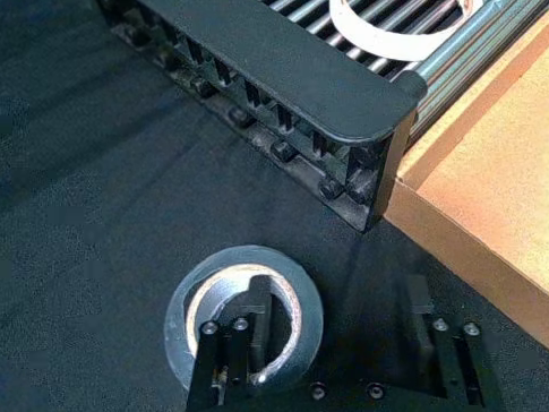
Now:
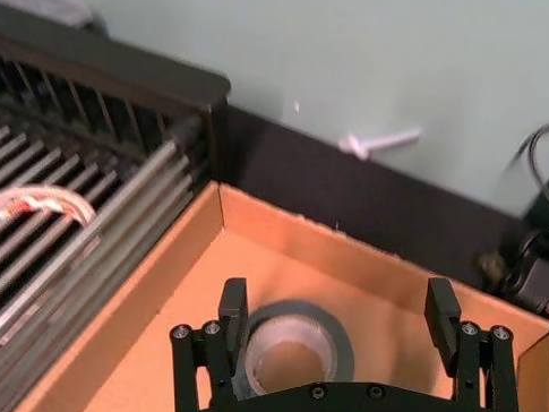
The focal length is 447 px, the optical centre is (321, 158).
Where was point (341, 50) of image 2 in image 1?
out of view
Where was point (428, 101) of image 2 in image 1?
out of view
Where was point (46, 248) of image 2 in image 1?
[418, 8]
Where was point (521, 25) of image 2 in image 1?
out of view
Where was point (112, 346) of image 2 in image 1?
[504, 83]
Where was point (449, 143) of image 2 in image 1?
out of view
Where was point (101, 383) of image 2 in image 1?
[484, 112]
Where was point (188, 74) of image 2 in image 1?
out of view
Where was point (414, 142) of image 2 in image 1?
out of view
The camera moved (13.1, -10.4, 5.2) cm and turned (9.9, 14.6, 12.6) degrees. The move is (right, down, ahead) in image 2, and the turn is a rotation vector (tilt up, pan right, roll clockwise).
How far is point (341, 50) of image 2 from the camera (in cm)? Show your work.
In image 1: out of view, so can't triangulate
Estimated depth ~ 30.6 cm
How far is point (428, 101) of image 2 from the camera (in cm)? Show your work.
In image 1: out of view, so can't triangulate
Estimated depth ~ 30.0 cm
